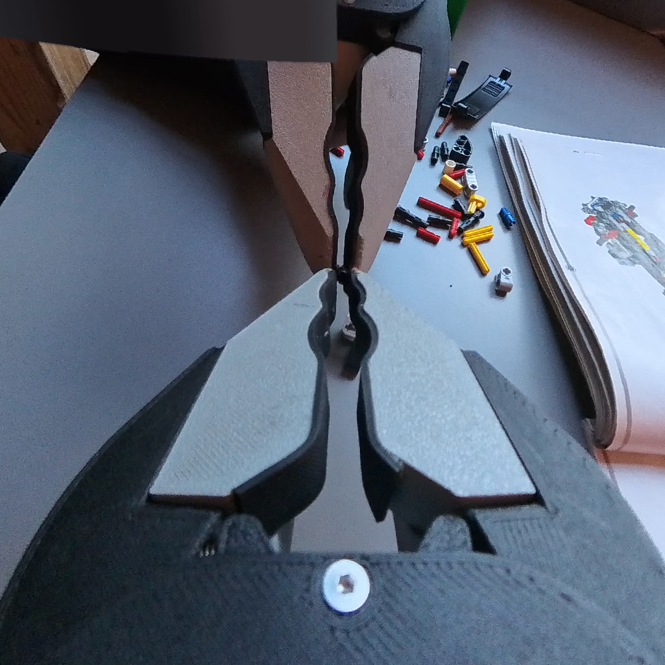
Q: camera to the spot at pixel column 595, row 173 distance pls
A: 30.3cm
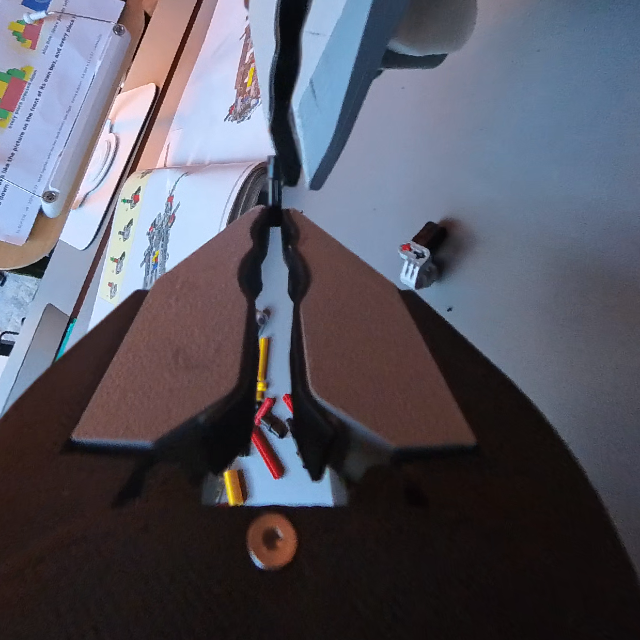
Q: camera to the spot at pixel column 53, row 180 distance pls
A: 34.7cm
